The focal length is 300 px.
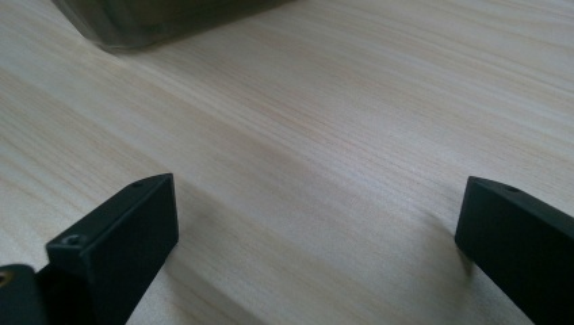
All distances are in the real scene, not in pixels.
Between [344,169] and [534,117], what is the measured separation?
84mm

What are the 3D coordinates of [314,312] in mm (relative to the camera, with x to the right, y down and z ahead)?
(8, 45, 87)

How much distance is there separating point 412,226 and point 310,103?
6.1 centimetres

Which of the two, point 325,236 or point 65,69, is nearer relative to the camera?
point 325,236

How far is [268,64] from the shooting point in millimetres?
133

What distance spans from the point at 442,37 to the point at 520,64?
1.42 inches

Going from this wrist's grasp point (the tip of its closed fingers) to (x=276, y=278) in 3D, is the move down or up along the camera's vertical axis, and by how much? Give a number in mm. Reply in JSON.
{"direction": "down", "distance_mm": 30}

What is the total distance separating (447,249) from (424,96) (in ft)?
0.209

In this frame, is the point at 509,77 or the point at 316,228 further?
the point at 509,77

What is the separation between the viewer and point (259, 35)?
0.141 metres

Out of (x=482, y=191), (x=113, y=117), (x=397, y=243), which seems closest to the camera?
(x=482, y=191)

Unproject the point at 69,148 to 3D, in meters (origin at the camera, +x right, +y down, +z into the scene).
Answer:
(-0.084, -0.005, 0.113)

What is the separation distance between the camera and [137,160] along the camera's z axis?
111mm

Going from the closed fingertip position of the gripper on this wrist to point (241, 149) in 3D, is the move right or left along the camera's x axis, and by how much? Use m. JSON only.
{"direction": "left", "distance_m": 0.026}

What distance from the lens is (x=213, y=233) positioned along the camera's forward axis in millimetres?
98

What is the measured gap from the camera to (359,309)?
0.288 feet

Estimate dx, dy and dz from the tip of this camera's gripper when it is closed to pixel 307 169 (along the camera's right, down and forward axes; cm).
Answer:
(-0.1, -0.4, -0.3)

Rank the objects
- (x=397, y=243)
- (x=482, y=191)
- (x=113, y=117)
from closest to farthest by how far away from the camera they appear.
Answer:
(x=482, y=191) < (x=397, y=243) < (x=113, y=117)

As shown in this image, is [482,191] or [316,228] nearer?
[482,191]

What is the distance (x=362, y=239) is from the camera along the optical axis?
3.84 inches

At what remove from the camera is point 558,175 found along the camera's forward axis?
108 millimetres

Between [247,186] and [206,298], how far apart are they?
3.8cm

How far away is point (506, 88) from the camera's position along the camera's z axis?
0.416 feet

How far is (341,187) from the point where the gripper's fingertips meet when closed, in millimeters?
13

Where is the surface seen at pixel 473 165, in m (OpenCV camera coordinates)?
(0.070, 0.001, 0.110)

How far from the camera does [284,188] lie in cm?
10.6

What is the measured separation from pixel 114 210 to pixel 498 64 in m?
0.161
